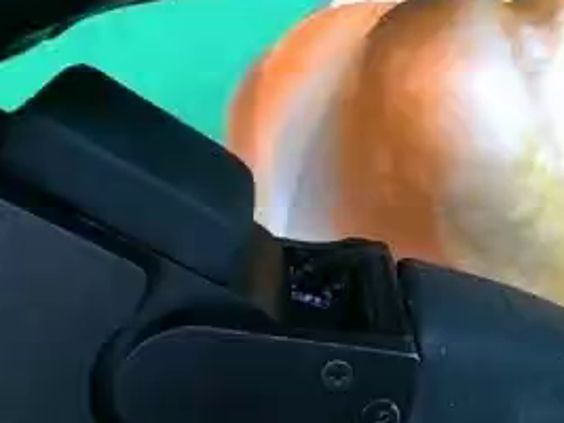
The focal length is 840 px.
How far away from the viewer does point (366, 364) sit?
0.290ft

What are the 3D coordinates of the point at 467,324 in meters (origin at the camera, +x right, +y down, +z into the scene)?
(0.021, 0.013, 0.093)

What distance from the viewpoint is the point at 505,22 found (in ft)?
0.484

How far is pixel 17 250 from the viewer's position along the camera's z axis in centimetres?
8.2

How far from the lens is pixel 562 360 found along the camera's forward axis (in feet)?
0.311

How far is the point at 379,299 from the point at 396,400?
0.037 ft

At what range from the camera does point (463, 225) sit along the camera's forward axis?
14.6 centimetres

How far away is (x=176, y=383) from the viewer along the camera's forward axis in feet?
0.286

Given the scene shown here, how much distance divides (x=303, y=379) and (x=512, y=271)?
0.072 meters

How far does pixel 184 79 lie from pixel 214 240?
0.647ft

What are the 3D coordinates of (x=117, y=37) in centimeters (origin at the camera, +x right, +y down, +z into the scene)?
(-5.9, -6.4, 30.9)

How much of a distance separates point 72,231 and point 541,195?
89mm

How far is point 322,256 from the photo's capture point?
0.102 m

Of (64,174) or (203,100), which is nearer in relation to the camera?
(64,174)

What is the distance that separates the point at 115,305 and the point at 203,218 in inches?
0.48

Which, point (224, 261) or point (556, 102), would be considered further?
point (556, 102)

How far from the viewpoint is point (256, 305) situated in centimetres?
8.7

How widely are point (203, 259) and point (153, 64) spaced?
0.212 meters

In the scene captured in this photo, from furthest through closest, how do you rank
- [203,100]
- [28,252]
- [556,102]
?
1. [203,100]
2. [556,102]
3. [28,252]

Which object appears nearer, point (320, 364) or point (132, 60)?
point (320, 364)

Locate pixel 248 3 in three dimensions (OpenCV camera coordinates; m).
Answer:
(-0.012, -0.074, 0.295)

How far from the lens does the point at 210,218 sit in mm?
89

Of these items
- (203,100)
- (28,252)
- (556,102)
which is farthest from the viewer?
(203,100)
